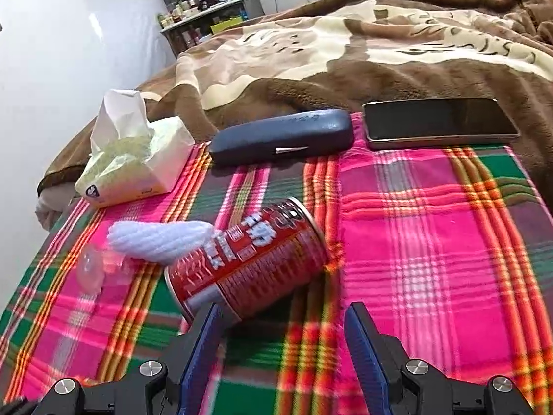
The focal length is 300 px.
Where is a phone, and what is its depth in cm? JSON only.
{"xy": [429, 121], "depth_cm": 24.8}
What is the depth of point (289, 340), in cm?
16.4
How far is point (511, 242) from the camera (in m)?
0.15
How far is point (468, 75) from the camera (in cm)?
37.6
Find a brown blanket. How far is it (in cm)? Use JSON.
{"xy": [225, 79], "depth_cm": 69.9}
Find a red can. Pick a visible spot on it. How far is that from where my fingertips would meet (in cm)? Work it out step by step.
Where the fingertips would meet: at (281, 319), depth ≈ 12.9 cm
Red can: at (271, 253), depth ≈ 15.4 cm
Ahead = object depth − fingertip depth = 15.4 − 12.9 = 2.5 cm
Right of the fingertips ≈ -0.5 cm
Down from the fingertips ≈ -2.7 cm
Straight-line distance = √(ahead² + right² + down²) = √(2.5² + (-0.5)² + (-2.7)²) = 3.7 cm
